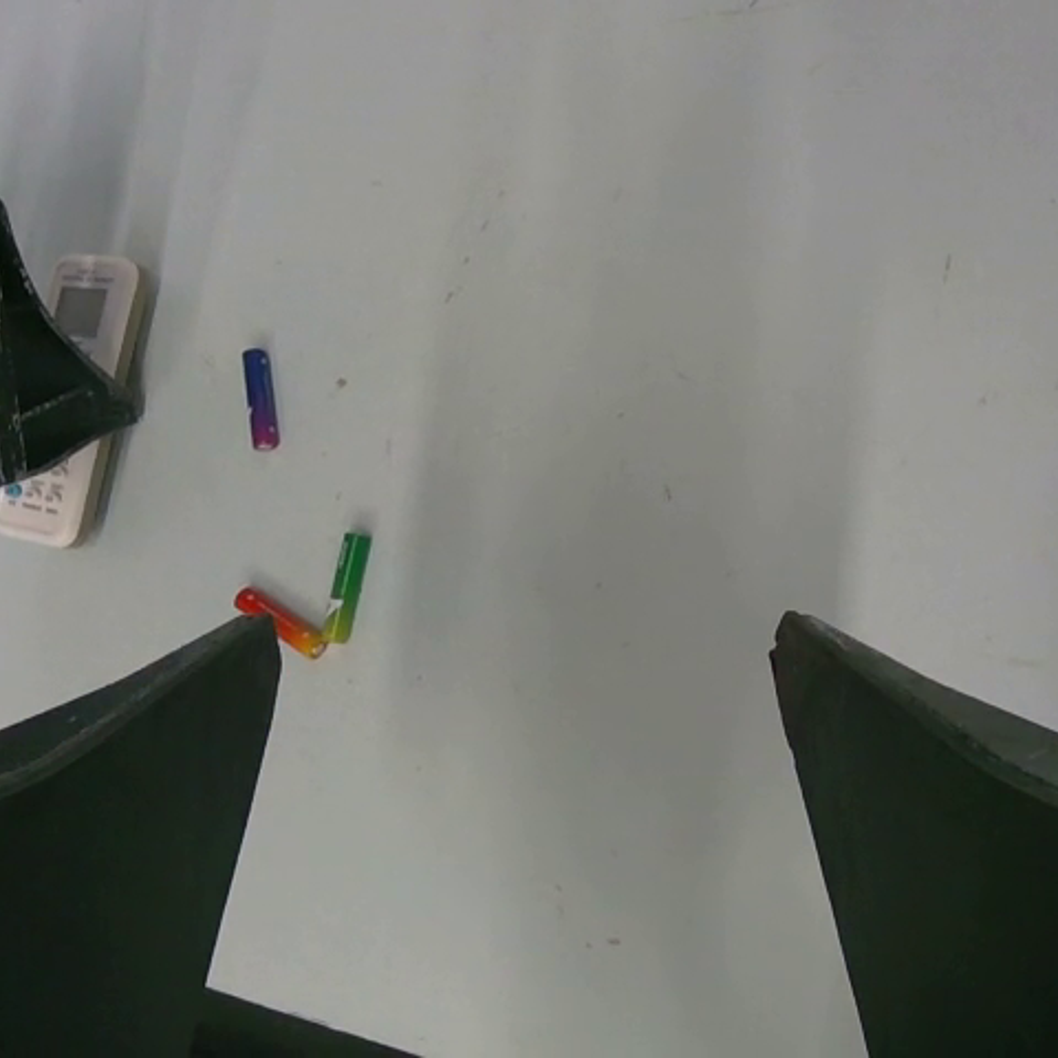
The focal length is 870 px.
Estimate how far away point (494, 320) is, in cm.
33.0
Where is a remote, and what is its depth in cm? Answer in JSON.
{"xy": [47, 508], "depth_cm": 37.3}
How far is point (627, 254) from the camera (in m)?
0.315
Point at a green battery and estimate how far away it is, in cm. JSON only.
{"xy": [355, 545], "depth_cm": 33.3}
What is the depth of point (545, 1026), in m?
0.291
